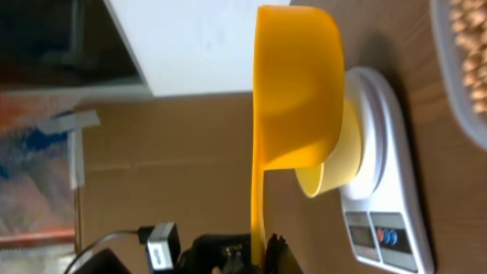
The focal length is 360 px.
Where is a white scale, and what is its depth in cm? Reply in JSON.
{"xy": [380, 196], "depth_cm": 36.0}
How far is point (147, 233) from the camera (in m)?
0.436
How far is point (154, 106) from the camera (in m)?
1.179
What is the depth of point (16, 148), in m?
1.108
